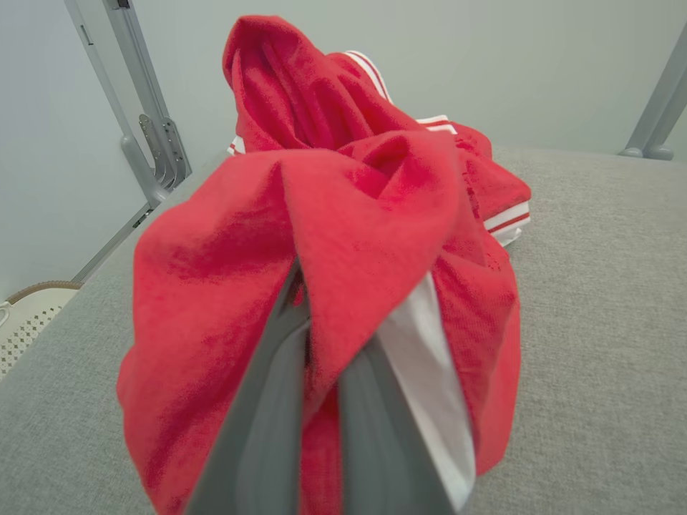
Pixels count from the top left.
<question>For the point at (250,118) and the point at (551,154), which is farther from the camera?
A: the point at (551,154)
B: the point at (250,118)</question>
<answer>A</answer>
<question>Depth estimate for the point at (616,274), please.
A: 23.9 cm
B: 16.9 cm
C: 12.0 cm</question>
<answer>A</answer>
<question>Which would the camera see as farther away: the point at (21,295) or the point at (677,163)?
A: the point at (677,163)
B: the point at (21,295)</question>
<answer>B</answer>
